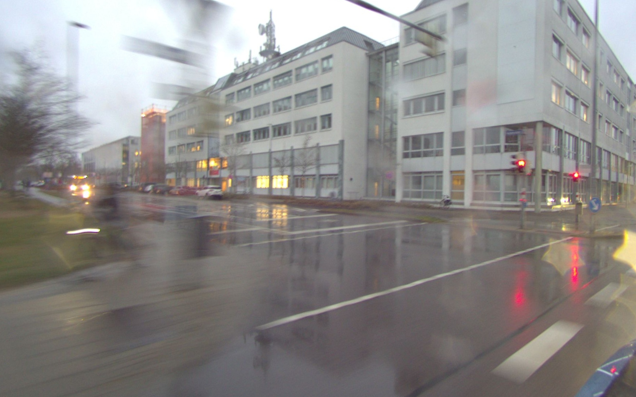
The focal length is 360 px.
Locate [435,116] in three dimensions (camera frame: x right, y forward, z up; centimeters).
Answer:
(1099, 3360, 738)

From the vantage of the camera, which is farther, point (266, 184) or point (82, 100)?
point (266, 184)

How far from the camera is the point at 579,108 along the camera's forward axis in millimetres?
34192

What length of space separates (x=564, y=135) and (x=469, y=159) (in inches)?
318

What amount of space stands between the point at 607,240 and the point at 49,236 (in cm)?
1846

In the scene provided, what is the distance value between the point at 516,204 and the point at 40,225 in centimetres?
3056

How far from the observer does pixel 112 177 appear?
254 inches

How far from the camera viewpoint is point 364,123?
148 feet

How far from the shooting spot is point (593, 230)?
13838 mm

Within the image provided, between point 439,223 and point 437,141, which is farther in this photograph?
point 437,141

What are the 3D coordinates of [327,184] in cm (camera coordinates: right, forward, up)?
(113, 4508, 173)

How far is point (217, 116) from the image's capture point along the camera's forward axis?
66.8 m

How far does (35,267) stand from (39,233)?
5495mm

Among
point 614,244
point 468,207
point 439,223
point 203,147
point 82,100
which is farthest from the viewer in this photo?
point 203,147

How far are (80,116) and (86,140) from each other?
1.36 meters

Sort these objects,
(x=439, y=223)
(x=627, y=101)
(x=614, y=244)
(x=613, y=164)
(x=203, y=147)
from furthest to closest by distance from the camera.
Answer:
(x=203, y=147)
(x=627, y=101)
(x=613, y=164)
(x=439, y=223)
(x=614, y=244)

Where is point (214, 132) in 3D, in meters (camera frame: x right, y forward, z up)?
(-19.54, 67.94, 12.07)

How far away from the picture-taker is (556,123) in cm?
2901

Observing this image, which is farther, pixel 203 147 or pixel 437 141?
pixel 203 147

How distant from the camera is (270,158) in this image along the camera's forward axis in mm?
53648

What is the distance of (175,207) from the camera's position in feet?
88.5

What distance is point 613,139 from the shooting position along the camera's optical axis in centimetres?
4390

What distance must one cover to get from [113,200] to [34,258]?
2721 millimetres
